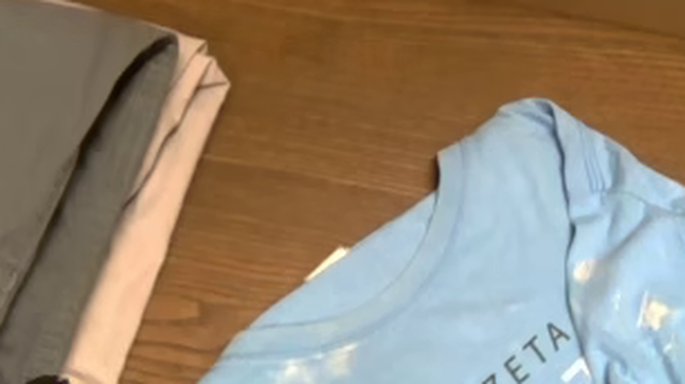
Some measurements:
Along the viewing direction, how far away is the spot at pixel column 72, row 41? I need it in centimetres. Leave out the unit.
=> 39.4
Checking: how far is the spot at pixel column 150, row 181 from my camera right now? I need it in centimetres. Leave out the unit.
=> 43.1
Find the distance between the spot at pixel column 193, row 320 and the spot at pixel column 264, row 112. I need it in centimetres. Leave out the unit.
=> 13.7
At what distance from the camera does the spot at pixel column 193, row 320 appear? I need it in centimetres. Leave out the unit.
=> 41.5
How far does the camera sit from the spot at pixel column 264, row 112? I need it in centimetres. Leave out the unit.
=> 47.1
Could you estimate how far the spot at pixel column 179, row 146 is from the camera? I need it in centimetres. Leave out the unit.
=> 44.2
